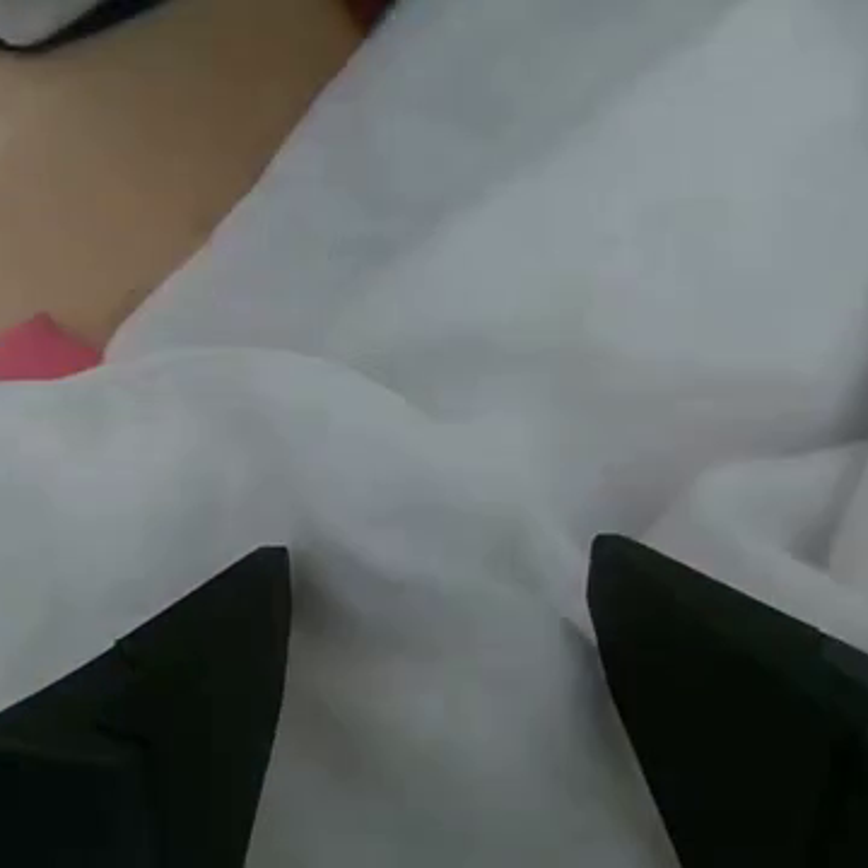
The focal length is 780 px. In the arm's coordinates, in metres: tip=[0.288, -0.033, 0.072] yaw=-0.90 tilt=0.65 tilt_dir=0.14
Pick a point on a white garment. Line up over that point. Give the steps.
White garment: pixel (437, 652)
Spot straight below the gripper: (410, 580)
Gap right in the image ≈ 0.006 m
Gap up in the image ≈ -0.012 m
Image right, in the arm's axes = (cos(yaw), sin(yaw)) = (cos(-0.90), sin(-0.90)) = (0.622, -0.783)
Image up, in the arm's axes = (-sin(yaw), cos(yaw)) = (0.783, 0.622)
Move = gap right * image right + gap up * image up = 0.006 * (0.622, -0.783) + (-0.012) * (0.783, 0.622) = (-0.006, -0.012) m
Target = tip + move = (0.288, -0.033) + (-0.006, -0.012) = (0.282, -0.045) m
Distance to move = sqrt((-0.006)^2 + (-0.012)^2) = 0.013 m
Lined up before moving (within 0.02 m)? 0.013 < 0.02, so yes
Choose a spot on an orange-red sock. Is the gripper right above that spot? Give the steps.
Orange-red sock: pixel (30, 358)
Spot straight below the gripper: (410, 580)
Gap right in the image ≈ -0.061 m
Gap up in the image ≈ 0.048 m
Image right, in the arm's axes = (cos(yaw), sin(yaw)) = (cos(-0.90), sin(-0.90)) = (0.622, -0.783)
Image up, in the arm's axes = (-sin(yaw), cos(yaw)) = (0.783, 0.622)
Move = gap right * image right + gap up * image up = -0.061 * (0.622, -0.783) + 0.048 * (0.783, 0.622) = (0.000, 0.078) m
Target = tip + move = (0.288, -0.033) + (0.000, 0.078) = (0.288, 0.045) m
Distance to move = sqrt(0.000^2 + 0.078^2) = 0.078 m
Lined up (within 0.02 m)? 0.078 >= 0.02, so no
